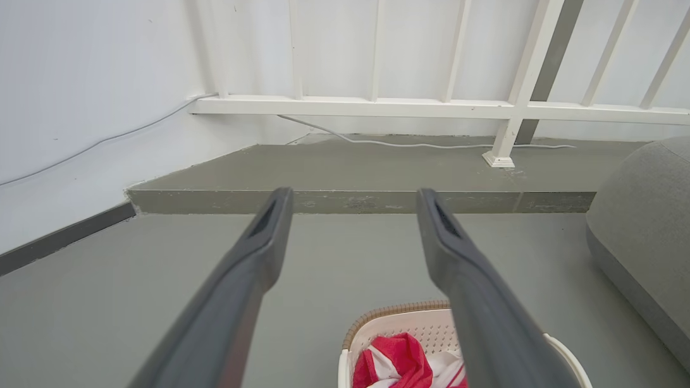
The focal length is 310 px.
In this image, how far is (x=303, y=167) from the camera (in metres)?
0.869

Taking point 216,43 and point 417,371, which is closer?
point 417,371

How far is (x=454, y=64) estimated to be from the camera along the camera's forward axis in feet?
2.424

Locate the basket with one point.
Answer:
[401,325]

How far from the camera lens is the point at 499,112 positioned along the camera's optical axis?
2.661 ft

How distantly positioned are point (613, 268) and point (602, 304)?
79 millimetres

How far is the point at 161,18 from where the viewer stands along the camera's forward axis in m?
0.624

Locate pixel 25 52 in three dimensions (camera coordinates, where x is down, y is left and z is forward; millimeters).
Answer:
(-252, 569, 500)

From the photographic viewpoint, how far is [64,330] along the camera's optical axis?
0.538 metres

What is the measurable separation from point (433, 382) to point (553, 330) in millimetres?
275

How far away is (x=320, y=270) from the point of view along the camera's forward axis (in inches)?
26.42

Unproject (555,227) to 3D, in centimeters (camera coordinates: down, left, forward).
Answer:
(8.7, -55.1, 80.3)

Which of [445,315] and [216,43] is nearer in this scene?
[445,315]

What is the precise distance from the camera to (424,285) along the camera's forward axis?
64.6cm

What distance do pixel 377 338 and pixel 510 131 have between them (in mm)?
688

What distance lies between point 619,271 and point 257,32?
0.989 meters

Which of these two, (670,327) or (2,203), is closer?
(670,327)

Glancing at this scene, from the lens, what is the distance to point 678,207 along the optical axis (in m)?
0.472
